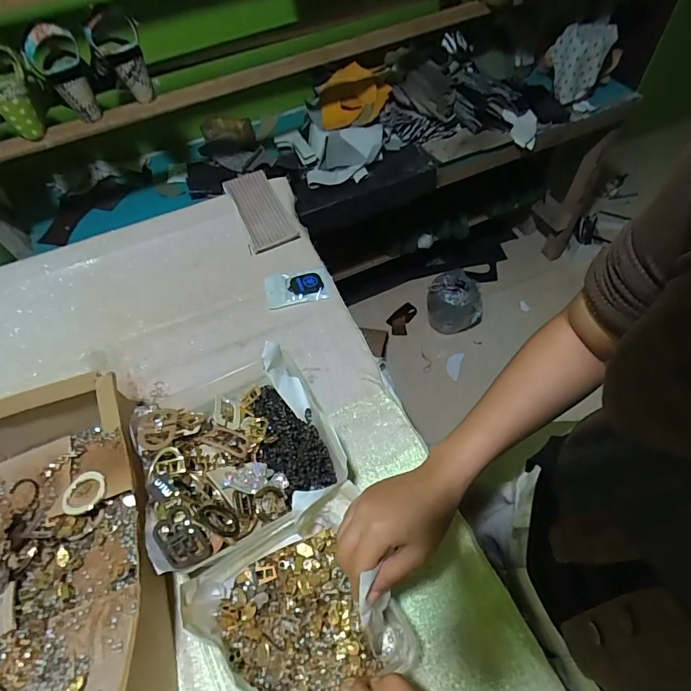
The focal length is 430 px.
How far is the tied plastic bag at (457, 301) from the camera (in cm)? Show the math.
Opposite edges: (454, 269), (454, 334)
Actual size ≈ 21.5 cm
Apparent size = 334 − 269 = 65 px
Distance from the camera = focal length × actual size ÷ apparent size = 430 × 21.5 ÷ 65 = 142.2 cm
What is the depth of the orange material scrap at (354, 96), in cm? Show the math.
Opposite edges: (317, 90), (391, 90)
Actual size ≈ 17.4 cm
Apparent size = 391 − 317 = 74 px
Distance from the camera = focal length × actual size ÷ apparent size = 430 × 17.4 ÷ 74 = 101.1 cm
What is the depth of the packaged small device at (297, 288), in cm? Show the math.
Opposite edges: (265, 292), (330, 279)
Actual size ≈ 10.5 cm
Apparent size = √((330 − 265)² + (292 − 279)²) = 66 px
Distance from the camera = focal length × actual size ÷ apparent size = 430 × 10.5 ÷ 66 = 68.4 cm
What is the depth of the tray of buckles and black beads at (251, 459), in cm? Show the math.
Opposite edges: (145, 546), (341, 445)
Actual size ≈ 25.4 cm
Apparent size = √((341 − 145)² + (546 − 445)²) = 220 px
Distance from the camera = focal length × actual size ÷ apparent size = 430 × 25.4 ÷ 220 = 49.6 cm
